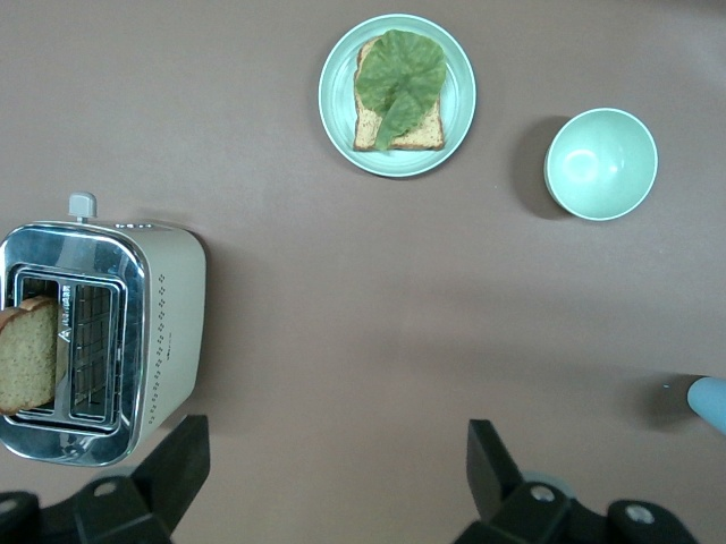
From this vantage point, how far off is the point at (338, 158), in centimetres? 58.8 centimetres.
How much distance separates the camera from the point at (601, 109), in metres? 0.530 metres.
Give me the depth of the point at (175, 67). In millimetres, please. 575 millimetres.
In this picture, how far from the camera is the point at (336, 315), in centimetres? 61.4 centimetres.
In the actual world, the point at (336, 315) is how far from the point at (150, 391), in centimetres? 25.0 centimetres.
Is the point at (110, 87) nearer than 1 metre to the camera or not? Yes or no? Yes.
